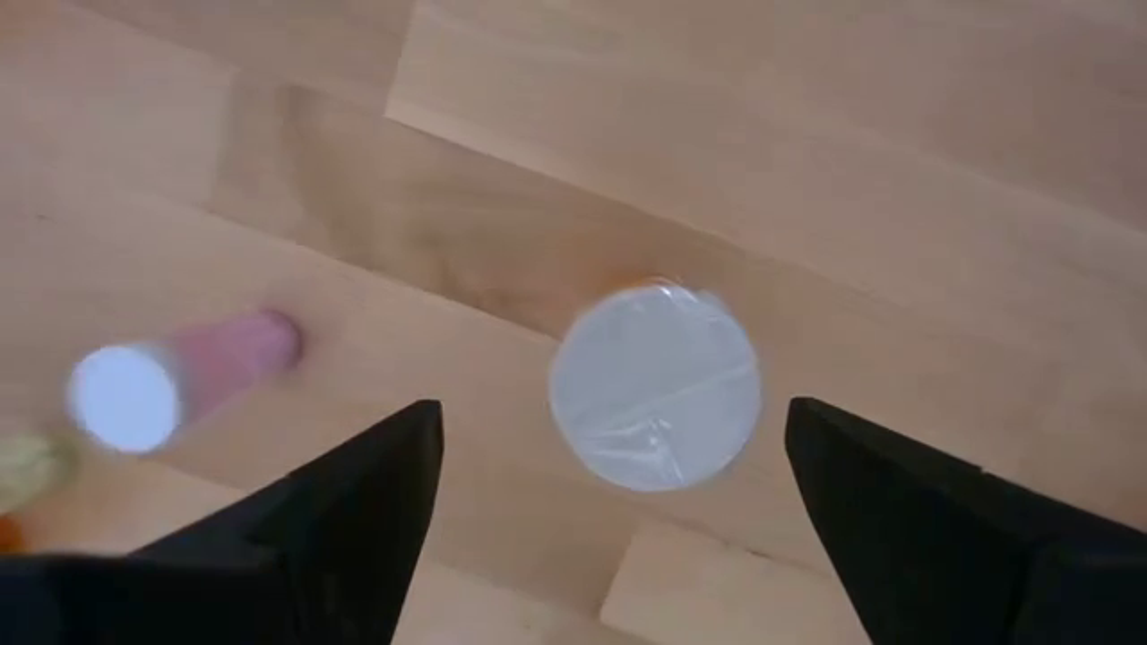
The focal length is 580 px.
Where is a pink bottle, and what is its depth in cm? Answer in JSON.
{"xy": [149, 386], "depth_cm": 13.4}
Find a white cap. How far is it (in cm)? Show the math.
Location: (655, 375)
Endpoints: (563, 434), (748, 342)
Size in pixels = √((748 − 563)² + (434 − 342)²) = 207 px
Real size ≈ 4.4 cm
Distance from the camera = focal length × real size / size in pixels = 580 × 4.4 / 207 = 12.3 cm
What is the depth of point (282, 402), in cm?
19.9
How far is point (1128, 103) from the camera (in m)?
0.168
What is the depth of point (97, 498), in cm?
21.0
